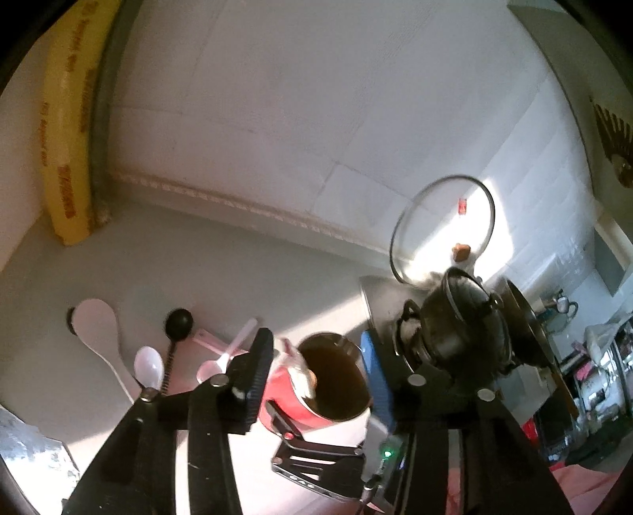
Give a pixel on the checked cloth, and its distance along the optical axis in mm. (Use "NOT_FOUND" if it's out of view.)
NOT_FOUND
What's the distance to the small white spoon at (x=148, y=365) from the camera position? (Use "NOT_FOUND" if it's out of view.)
approximately 220 millimetres
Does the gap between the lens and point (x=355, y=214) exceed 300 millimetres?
yep
